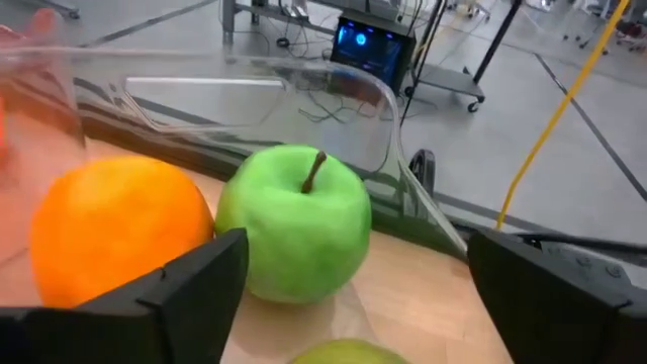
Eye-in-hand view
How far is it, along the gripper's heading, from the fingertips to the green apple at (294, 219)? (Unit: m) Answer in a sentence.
In the gripper's forward direction, the gap from the tips to the green apple at (294, 219) measures 0.026 meters.
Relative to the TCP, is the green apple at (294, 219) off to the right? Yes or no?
no
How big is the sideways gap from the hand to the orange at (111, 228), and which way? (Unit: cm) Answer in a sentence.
The left-right offset of the orange at (111, 228) with respect to the end effector is 8.8 centimeters to the left.
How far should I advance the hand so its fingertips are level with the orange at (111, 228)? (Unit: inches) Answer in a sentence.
Depth-wise, along the approach, the orange at (111, 228) lies in front of the fingers by 0.3 inches.
